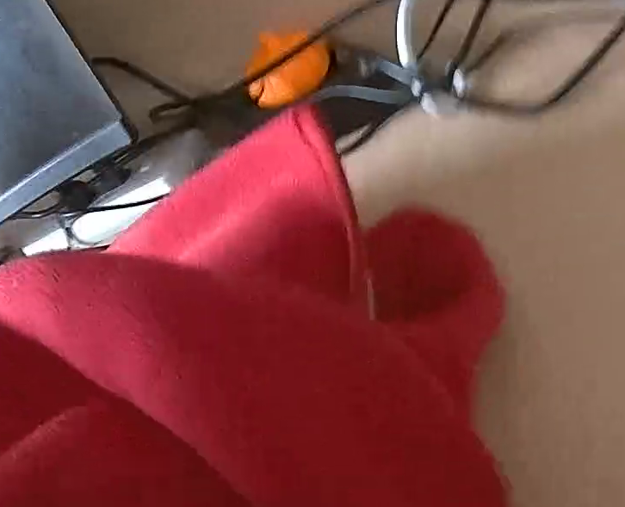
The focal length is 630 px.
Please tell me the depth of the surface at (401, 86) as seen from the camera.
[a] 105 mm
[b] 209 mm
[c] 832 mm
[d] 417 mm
[d]
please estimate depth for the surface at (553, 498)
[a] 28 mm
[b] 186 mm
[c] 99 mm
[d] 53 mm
[b]
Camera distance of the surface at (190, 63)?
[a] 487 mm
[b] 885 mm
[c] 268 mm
[a]
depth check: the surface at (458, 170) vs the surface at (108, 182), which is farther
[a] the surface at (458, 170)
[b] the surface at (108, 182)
[b]
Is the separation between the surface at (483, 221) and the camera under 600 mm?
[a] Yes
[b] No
[a]
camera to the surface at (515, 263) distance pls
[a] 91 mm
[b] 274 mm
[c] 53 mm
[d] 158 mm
[b]
